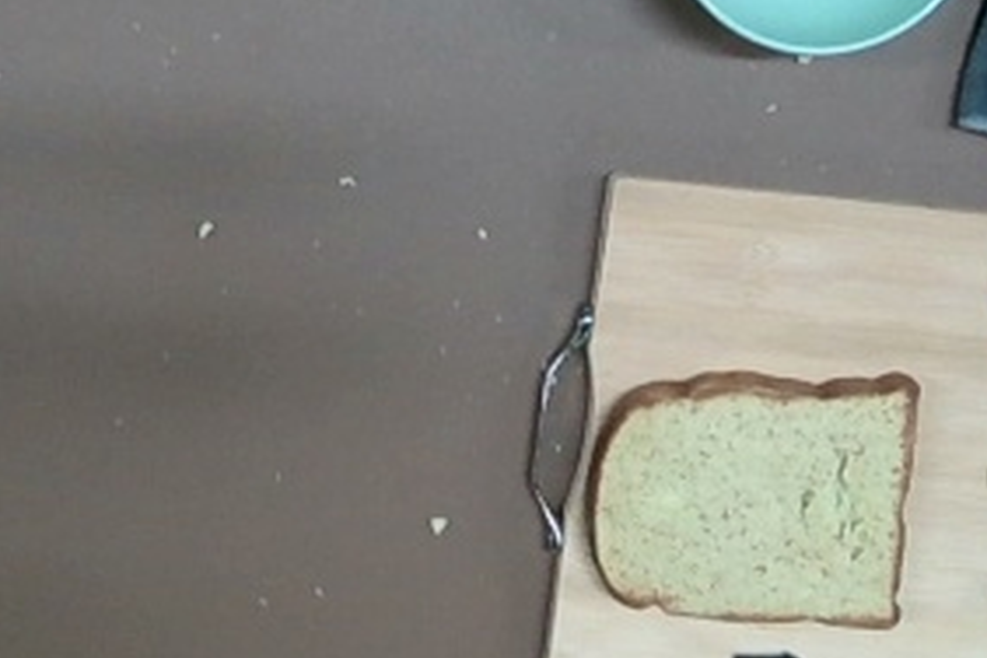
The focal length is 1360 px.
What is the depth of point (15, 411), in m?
0.607
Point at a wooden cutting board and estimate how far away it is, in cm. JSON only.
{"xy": [715, 278], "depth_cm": 59.2}
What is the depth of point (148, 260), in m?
0.598
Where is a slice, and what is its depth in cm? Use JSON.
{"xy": [747, 495], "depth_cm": 58.8}
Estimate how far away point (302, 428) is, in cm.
61.2
